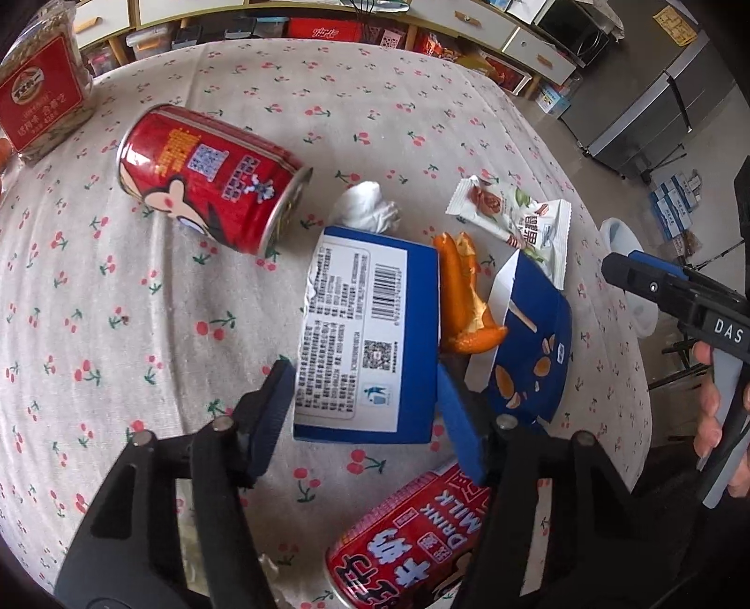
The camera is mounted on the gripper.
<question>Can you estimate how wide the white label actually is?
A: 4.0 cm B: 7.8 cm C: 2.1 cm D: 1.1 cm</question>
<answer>A</answer>
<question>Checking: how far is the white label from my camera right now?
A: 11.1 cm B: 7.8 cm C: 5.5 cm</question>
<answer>A</answer>
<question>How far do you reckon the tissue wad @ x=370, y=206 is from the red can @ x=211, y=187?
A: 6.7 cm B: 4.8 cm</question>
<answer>A</answer>
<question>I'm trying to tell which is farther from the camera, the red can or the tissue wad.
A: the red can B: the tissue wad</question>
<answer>B</answer>
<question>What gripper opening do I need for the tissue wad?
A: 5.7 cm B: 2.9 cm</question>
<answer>B</answer>
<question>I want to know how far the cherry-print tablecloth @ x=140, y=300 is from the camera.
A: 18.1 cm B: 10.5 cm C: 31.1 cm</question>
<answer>B</answer>
